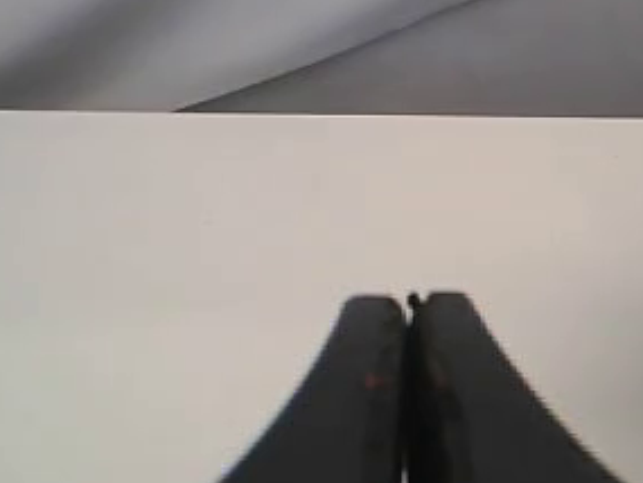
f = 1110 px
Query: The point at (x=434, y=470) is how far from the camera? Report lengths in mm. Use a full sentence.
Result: The z-distance from the camera to the point at (x=434, y=470) is 92 millimetres.
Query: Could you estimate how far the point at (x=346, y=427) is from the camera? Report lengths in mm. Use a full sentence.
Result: The range from the camera to the point at (x=346, y=427) is 89 millimetres.
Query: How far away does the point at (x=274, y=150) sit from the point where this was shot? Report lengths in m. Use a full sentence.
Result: The z-distance from the camera to the point at (x=274, y=150) is 0.663 metres.
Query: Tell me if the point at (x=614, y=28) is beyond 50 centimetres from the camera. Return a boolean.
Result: true
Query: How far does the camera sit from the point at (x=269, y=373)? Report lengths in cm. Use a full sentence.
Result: Relative to the camera, the point at (x=269, y=373) sits at a depth of 47.7 centimetres.
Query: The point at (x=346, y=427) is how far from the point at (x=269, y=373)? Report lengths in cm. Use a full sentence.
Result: A string stretched from the point at (x=269, y=373) to the point at (x=346, y=427) would measure 39.0 centimetres.
